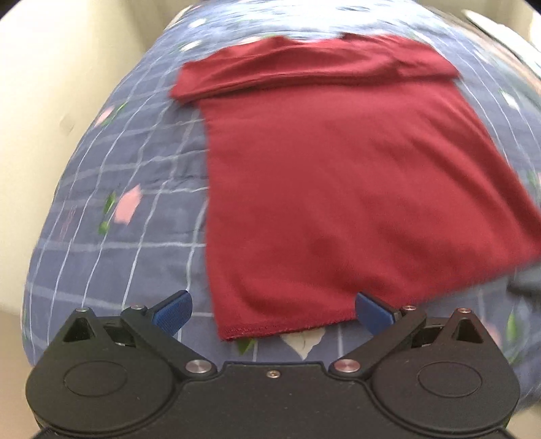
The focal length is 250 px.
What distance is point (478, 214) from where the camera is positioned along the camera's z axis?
7.75 inches

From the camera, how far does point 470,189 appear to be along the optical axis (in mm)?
211

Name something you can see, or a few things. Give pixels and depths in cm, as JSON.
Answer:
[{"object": "dark red T-shirt", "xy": [338, 188], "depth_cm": 24.3}, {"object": "blue grid-patterned quilt", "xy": [118, 202], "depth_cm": 27.7}]

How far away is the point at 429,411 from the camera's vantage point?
0.124 ft

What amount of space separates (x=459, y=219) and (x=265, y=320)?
0.677 feet

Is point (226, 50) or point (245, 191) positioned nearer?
point (245, 191)

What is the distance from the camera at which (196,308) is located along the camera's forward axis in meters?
0.207

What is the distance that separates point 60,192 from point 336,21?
0.742m

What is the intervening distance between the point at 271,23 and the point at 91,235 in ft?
2.107

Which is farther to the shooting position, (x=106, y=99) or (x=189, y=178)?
(x=106, y=99)

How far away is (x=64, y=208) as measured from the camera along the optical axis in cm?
29.3

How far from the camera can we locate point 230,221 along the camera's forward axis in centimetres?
23.8

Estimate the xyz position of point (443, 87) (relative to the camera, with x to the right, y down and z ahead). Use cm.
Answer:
(27.4, -23.5, 28.9)

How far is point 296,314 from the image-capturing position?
0.195m

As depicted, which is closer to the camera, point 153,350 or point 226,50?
point 153,350

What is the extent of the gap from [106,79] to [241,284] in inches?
65.03

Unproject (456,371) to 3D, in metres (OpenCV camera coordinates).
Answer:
(0.050, 0.038, 0.048)

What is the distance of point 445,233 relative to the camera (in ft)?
0.649
